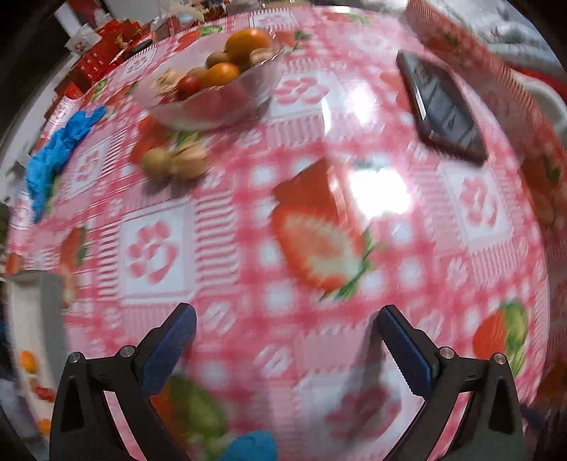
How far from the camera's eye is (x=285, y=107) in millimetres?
157

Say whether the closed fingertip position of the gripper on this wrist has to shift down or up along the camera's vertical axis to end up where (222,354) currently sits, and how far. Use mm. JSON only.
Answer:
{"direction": "down", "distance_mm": 33}

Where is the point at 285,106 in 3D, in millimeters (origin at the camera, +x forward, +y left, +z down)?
(157, 0, -112)

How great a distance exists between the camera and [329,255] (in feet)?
0.407

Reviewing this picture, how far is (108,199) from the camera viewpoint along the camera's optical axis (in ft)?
0.502

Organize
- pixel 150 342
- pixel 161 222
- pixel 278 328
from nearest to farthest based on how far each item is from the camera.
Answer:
pixel 150 342, pixel 278 328, pixel 161 222

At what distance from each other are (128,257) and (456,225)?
0.808 ft

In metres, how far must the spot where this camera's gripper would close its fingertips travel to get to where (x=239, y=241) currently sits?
0.045

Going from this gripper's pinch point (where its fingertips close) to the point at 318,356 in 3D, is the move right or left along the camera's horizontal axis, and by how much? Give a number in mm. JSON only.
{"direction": "right", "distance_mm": 19}

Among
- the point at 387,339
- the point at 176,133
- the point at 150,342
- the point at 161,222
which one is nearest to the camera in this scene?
the point at 150,342

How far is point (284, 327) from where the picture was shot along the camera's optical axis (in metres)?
0.117

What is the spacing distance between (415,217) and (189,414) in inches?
8.06

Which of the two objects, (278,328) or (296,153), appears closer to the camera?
(278,328)

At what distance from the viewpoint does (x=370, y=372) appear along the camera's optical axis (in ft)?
0.343

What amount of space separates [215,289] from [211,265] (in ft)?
0.050

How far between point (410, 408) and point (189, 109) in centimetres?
24.4

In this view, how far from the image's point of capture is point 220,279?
5.00 inches

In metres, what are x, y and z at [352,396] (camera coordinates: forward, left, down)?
(0.102, -0.040, 0.092)

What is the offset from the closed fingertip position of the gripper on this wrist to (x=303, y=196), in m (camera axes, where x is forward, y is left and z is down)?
(0.004, -0.012, -0.063)

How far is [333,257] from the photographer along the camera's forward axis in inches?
4.86

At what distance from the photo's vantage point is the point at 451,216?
123 millimetres

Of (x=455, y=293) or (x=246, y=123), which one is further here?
(x=246, y=123)

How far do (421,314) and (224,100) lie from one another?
7.22 inches

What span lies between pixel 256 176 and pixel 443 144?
0.157 metres

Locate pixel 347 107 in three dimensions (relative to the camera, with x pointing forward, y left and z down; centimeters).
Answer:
(15.2, -5.2, -11.2)

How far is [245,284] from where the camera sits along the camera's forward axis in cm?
12.5

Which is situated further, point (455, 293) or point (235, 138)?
point (235, 138)
